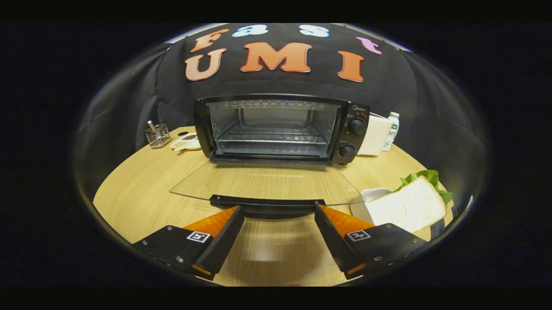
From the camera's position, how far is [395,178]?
11.71 inches

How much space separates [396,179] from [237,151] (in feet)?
1.470

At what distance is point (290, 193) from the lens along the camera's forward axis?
0.850 feet

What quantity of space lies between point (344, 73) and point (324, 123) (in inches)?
22.17

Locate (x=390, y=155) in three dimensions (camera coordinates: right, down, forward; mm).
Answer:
(433, -25, 430)

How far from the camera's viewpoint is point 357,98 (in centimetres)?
65.5

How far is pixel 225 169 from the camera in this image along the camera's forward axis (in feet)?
1.065

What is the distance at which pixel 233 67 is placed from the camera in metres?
0.616

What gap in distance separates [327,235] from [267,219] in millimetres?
116

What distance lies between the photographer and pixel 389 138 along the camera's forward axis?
403mm

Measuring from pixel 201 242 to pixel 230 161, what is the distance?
0.935 feet

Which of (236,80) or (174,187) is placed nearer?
(174,187)

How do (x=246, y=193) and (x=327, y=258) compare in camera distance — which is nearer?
(x=327, y=258)

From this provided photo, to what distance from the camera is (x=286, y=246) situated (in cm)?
15.8

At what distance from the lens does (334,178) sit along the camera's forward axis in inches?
11.98

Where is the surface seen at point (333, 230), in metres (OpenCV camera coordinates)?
(0.044, 0.066, 0.097)

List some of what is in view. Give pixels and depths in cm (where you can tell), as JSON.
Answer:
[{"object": "plate", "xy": [377, 194], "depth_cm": 20.9}, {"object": "sandwich", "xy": [407, 206]}]

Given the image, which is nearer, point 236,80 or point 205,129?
point 205,129
